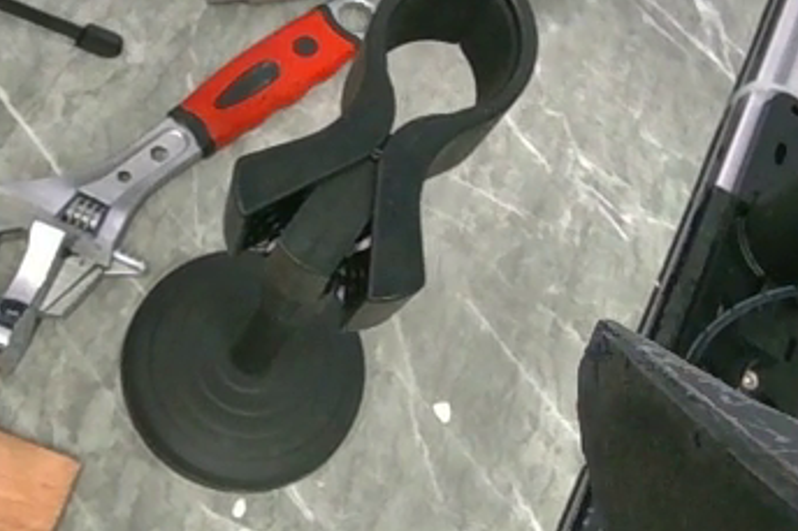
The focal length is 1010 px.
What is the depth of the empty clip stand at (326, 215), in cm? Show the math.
Actual size ~ 5.1 cm
Endpoints: (235, 168), (425, 266)
Size in pixels = sqrt((425 - 235)**2 + (266 - 168)**2) = 214 px
Distance = focal length * actual size / size in pixels = 1010 * 5.1 / 214 = 24.1 cm
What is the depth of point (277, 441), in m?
0.438
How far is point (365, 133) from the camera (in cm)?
24.4
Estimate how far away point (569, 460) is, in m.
0.480
